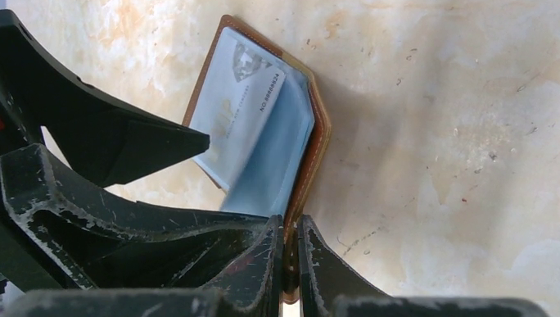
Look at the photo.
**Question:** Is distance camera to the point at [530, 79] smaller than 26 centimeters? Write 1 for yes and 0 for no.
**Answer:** 1

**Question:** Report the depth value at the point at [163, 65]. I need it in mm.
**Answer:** 300 millimeters

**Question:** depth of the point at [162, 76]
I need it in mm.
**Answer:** 301 millimeters

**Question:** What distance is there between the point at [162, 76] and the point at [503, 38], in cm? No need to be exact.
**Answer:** 25 centimeters

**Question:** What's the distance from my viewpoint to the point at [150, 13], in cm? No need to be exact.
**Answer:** 31 centimeters

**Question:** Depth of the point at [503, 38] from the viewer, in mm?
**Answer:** 139 millimeters

